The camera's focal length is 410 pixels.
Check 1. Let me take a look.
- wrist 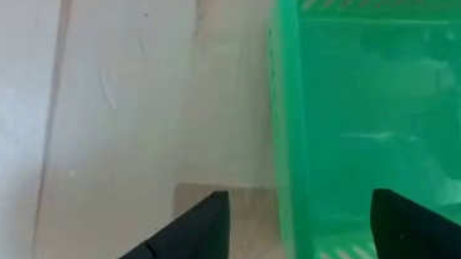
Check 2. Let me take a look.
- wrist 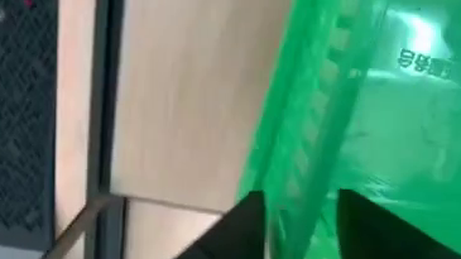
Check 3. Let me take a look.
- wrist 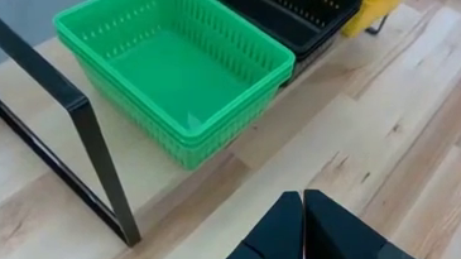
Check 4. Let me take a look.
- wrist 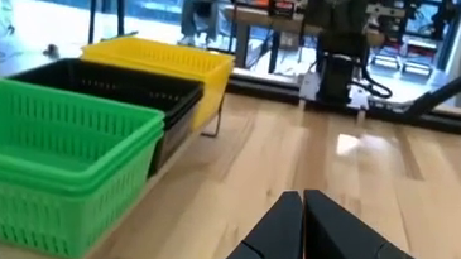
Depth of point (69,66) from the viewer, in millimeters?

454 millimeters

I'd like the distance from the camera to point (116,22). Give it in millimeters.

4456 millimeters

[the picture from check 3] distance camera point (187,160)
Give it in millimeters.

299 millimeters

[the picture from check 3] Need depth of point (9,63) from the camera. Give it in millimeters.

382 millimeters

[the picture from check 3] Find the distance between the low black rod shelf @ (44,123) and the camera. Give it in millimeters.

347 millimeters

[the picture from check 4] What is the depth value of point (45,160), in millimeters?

344 millimeters

